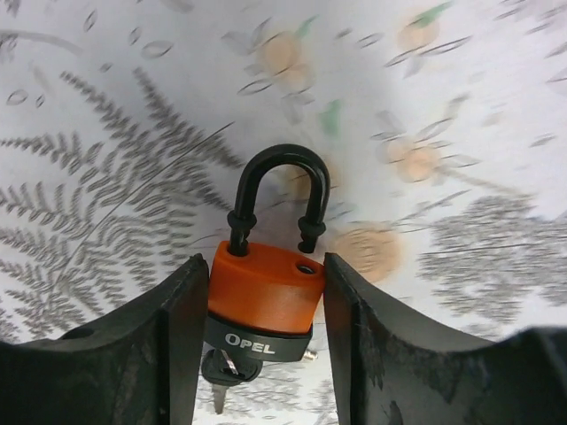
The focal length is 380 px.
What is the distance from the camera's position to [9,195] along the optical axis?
159 millimetres

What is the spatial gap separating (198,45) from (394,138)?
0.238ft

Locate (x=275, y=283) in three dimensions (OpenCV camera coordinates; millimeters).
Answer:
(-3, 24, 131)

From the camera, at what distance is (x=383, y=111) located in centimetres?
12.9

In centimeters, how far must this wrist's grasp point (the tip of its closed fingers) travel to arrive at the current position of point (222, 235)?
2.3

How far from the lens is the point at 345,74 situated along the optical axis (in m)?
0.12

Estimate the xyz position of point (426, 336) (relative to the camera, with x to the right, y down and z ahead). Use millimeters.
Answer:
(27, 23, 73)

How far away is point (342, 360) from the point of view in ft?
0.35

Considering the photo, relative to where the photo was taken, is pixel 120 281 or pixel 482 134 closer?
pixel 482 134

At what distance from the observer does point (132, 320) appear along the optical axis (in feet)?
0.27

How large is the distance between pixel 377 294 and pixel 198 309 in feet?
0.18

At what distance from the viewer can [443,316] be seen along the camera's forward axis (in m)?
0.16

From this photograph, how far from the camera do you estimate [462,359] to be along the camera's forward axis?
0.143 feet

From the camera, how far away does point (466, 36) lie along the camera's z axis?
0.12m

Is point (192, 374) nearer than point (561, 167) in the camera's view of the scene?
Yes

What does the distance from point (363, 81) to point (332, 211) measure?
0.05 m

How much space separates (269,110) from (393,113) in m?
0.04

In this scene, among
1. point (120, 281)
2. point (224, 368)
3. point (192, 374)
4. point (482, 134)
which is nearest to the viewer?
point (192, 374)

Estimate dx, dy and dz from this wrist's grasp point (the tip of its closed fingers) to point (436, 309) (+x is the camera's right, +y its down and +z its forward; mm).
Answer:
(71, 21, 14)

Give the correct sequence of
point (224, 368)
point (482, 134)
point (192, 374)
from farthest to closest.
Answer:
point (224, 368)
point (482, 134)
point (192, 374)

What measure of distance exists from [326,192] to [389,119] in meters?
0.03

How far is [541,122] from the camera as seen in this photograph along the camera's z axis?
4.97 inches

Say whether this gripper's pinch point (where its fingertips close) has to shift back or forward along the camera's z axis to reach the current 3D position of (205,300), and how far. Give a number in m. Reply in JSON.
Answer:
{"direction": "back", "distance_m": 0.018}

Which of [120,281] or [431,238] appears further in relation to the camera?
[120,281]

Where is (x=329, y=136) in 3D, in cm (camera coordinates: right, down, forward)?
(1.6, -2.6, 13.5)

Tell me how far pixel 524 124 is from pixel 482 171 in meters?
0.02

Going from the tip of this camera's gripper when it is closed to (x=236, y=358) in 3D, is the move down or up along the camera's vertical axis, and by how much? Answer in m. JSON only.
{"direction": "down", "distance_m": 0.035}
